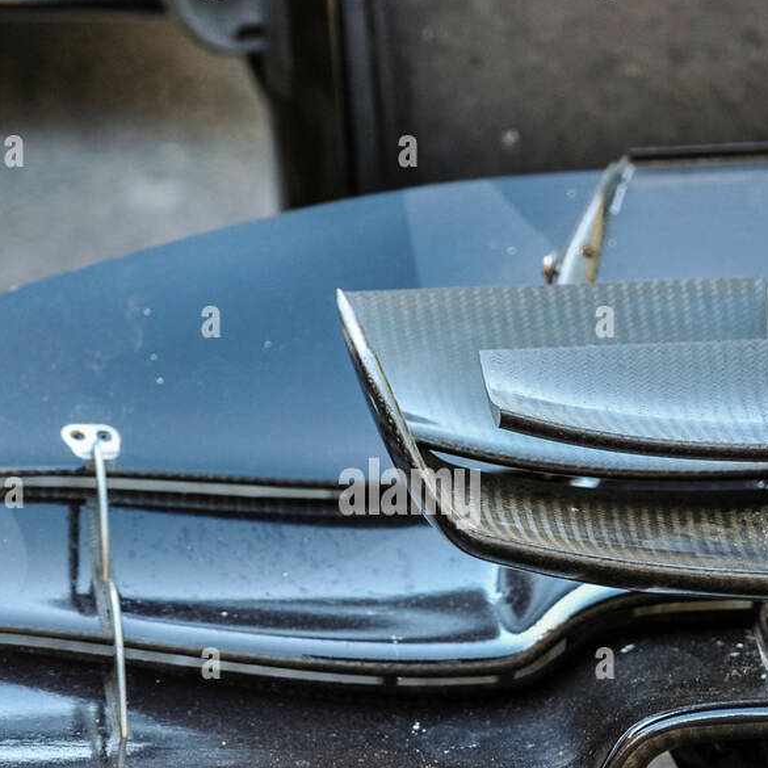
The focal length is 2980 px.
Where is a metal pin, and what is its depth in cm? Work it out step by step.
Location: (104, 584)
Endpoints: (91, 424), (121, 752)
Size in pixels = sqrt((121 - 91)**2 + (752 - 424)**2) = 329 px
Physical size ~ 11.8 cm
Distance = focal length * physical size / size in pixels = 2980 * 11.8 / 329 = 106.9 cm
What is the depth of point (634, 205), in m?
1.150
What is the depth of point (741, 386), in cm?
96.3
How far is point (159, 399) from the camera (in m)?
1.086
